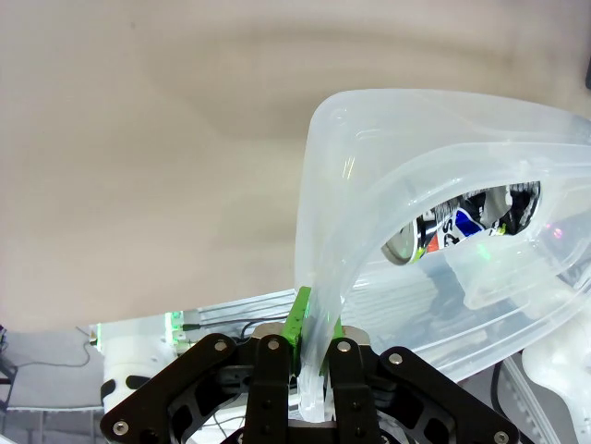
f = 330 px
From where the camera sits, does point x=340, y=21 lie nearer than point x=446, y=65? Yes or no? Yes.
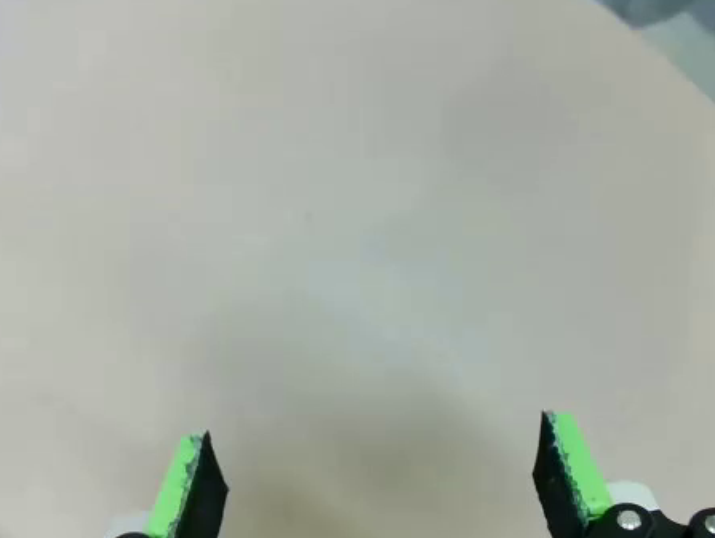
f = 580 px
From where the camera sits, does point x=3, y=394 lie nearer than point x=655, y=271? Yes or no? Yes.
